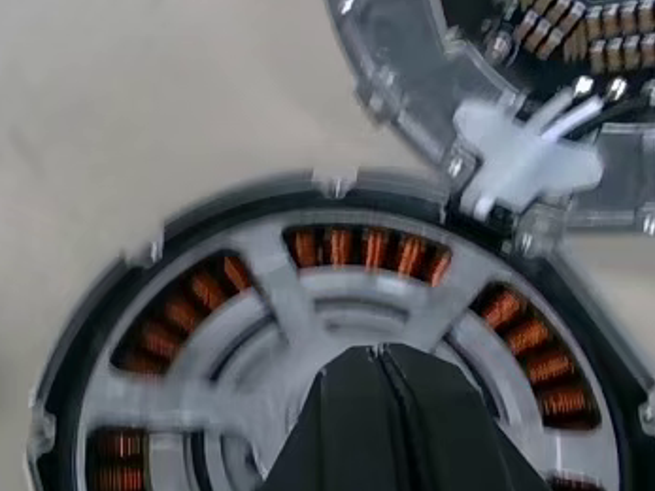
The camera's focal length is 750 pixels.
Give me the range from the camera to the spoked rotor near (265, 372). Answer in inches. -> 4.5 inches
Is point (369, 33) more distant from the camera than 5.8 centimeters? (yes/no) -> Yes
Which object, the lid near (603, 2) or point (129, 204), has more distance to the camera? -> Point (129, 204)
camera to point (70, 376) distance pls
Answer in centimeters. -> 11.0 centimeters
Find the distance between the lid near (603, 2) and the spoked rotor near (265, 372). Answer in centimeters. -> 7.3 centimeters
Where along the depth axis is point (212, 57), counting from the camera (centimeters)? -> 18.8 centimeters
